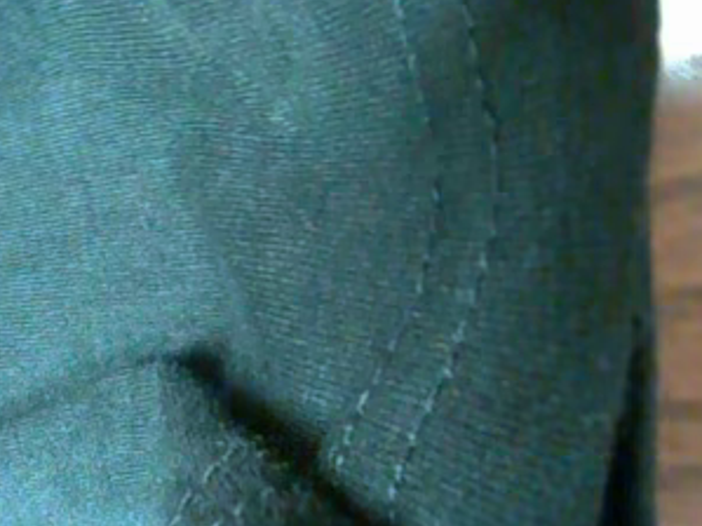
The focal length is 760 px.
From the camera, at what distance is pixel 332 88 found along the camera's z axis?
89mm

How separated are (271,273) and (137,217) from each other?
2.0 centimetres

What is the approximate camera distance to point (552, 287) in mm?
82

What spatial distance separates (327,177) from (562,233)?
2.7cm

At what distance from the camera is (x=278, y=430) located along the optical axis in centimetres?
9.4

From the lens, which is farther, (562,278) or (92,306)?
(92,306)

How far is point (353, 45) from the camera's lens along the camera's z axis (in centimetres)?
8.7

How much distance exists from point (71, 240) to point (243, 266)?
0.026 metres

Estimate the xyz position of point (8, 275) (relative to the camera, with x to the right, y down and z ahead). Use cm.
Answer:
(-5.0, 0.2, 10.6)

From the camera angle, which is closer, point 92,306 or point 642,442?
point 642,442

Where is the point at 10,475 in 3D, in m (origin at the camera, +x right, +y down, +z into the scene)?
(-0.051, 0.032, 0.109)

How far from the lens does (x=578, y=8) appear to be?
8.0 cm

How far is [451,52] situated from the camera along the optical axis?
0.083m

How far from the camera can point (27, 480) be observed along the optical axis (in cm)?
10.8

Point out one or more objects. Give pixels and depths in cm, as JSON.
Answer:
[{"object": "shirt", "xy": [12, 207], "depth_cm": 10.5}, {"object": "double-stitched hem", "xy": [444, 280], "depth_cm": 8.7}]

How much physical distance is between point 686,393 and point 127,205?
0.230 ft

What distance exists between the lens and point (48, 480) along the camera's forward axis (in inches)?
4.21
